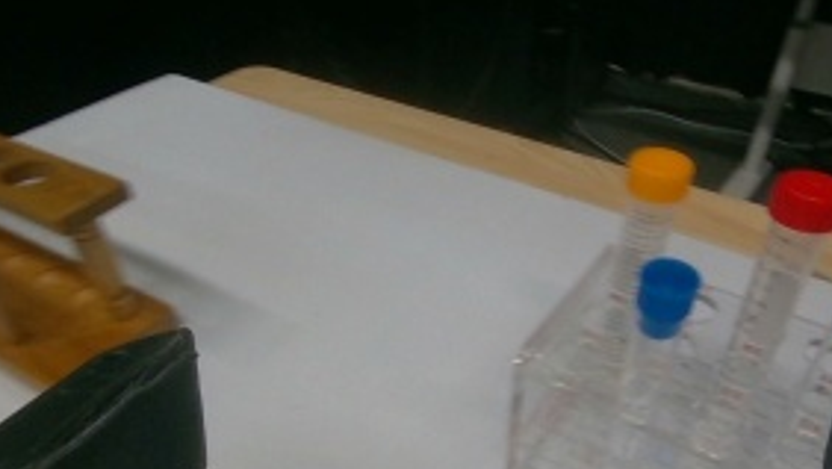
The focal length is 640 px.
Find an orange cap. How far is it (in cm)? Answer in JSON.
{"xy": [659, 166], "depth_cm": 21.2}
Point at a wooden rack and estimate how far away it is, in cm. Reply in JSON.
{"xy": [36, 305], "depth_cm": 32.3}
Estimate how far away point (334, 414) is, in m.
0.288
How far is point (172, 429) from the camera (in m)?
0.076
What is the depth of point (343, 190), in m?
0.434
